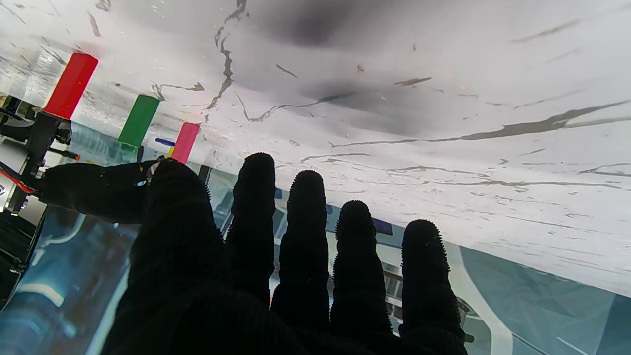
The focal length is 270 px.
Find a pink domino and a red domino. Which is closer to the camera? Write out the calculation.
Pink domino: pixel (189, 131), depth: about 26.8 cm
Red domino: pixel (82, 63), depth: about 17.0 cm
Comparison: 17.0 < 26.8
Closer to the camera: red domino
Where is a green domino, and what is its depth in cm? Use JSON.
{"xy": [145, 105], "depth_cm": 21.9}
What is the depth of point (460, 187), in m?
0.174
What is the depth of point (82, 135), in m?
1.033
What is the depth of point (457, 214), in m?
0.250
